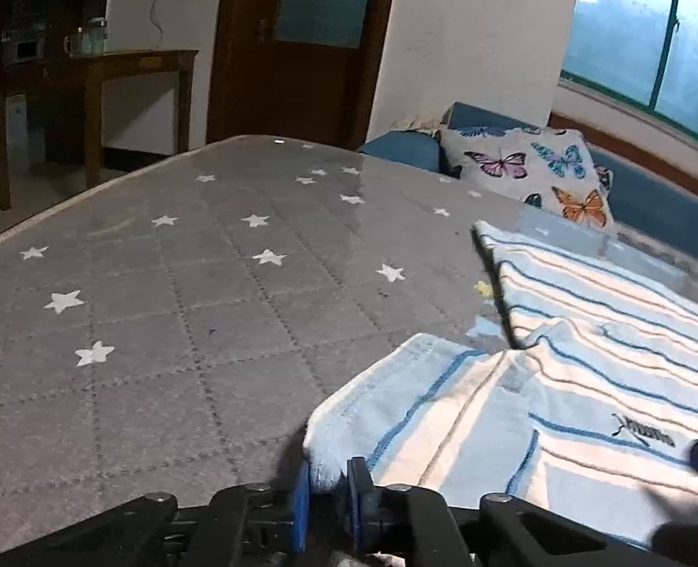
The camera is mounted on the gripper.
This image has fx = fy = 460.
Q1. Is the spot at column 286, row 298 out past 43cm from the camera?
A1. No

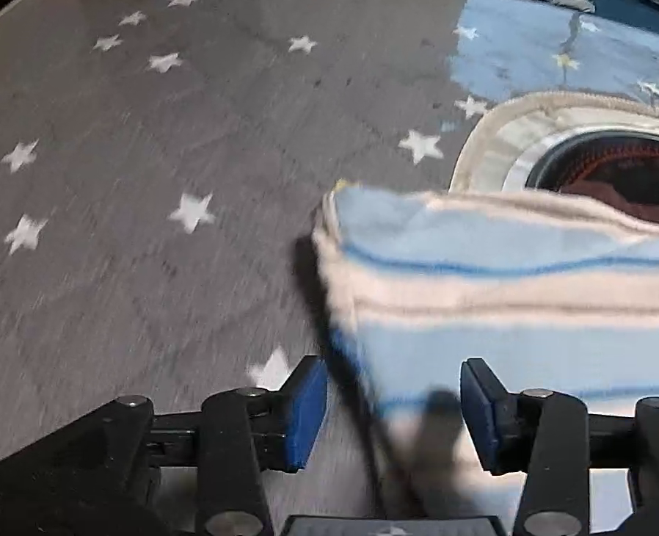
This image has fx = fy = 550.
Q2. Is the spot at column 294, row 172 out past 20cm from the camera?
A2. Yes

